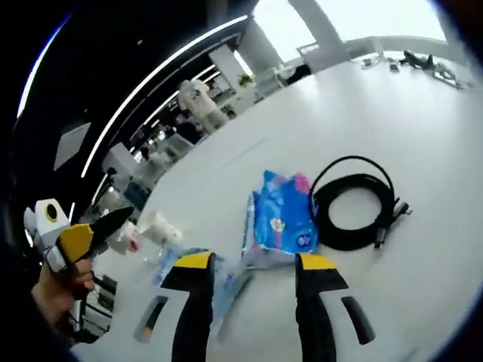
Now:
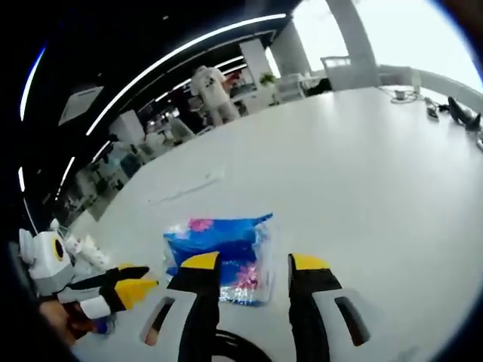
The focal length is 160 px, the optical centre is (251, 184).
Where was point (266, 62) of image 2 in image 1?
[238, 65]
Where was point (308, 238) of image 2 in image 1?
[344, 132]
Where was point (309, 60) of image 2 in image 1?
[279, 53]
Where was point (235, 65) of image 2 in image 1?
[208, 76]
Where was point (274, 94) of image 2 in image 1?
[256, 92]
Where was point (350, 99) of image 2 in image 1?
[330, 75]
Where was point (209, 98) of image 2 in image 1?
[198, 109]
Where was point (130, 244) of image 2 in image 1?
[203, 207]
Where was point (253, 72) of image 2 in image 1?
[229, 77]
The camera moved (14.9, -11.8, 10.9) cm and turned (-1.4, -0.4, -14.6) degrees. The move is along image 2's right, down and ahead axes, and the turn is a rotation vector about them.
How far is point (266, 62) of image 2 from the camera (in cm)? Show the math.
In image 1: (238, 65)
Lens distortion: too large to triangulate
Depth ≈ 408.2 cm
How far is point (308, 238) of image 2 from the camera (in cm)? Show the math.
In image 1: (344, 132)
Lens distortion: too large to triangulate
Depth ≈ 15.8 cm
